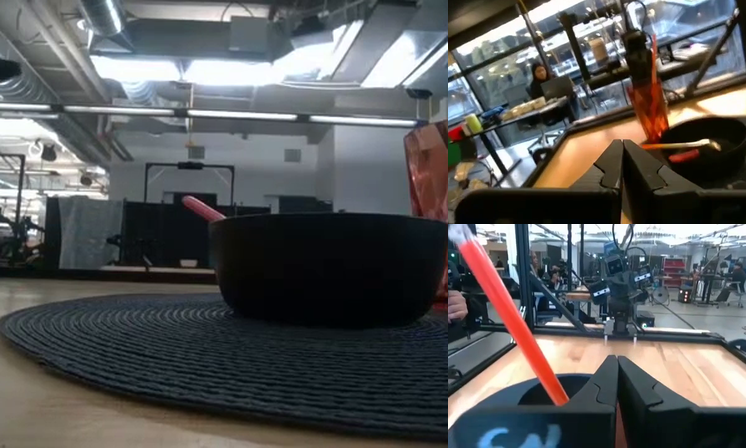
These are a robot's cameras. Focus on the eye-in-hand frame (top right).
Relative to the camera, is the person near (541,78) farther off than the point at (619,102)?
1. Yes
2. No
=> 2
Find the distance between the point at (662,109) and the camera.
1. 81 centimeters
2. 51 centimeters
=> 2
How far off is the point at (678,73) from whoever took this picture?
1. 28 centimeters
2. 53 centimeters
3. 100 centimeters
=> 3
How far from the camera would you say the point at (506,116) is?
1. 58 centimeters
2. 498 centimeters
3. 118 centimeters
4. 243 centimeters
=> 4
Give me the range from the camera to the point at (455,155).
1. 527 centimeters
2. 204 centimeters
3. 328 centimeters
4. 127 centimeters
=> 3
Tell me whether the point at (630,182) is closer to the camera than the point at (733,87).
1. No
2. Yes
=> 2
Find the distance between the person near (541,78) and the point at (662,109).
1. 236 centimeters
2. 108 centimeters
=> 1
